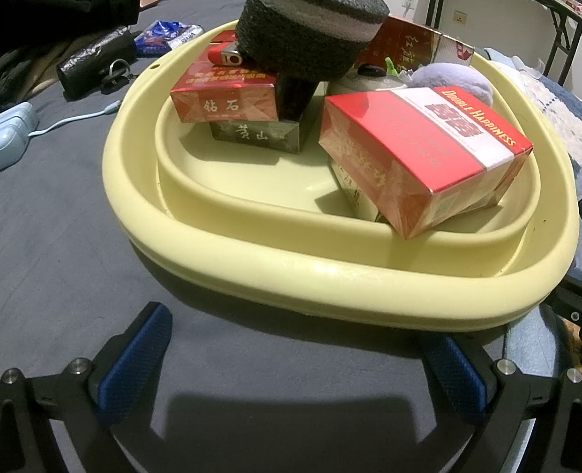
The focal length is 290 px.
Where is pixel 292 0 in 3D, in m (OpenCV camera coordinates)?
(0.000, -0.082, 0.076)

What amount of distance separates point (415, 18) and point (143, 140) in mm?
1960

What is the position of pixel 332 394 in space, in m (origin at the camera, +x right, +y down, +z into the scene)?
(0.014, 0.054, 0.088)

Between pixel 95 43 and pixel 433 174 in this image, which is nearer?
pixel 433 174

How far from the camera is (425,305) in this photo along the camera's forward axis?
0.217 feet

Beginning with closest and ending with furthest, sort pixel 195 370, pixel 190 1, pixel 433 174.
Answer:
pixel 433 174 → pixel 195 370 → pixel 190 1

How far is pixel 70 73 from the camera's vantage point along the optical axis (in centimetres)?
16.5

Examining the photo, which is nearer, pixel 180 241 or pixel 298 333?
pixel 180 241

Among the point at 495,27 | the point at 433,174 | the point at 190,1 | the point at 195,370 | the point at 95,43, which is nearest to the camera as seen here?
the point at 433,174

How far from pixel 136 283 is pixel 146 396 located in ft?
0.150

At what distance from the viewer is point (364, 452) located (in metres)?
0.075

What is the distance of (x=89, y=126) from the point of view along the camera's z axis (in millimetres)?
163

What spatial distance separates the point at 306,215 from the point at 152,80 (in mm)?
114

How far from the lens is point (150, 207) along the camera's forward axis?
0.267 ft

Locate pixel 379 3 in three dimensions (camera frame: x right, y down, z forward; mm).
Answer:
(39, -101, 91)

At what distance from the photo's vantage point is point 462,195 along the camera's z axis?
7.6 cm

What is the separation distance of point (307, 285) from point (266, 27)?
95 millimetres

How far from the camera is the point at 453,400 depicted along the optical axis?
0.072 m

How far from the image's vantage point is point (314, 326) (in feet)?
0.329

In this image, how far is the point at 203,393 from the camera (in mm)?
86

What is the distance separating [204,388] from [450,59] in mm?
224

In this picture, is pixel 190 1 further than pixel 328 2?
Yes

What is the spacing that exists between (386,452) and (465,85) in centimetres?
16.6
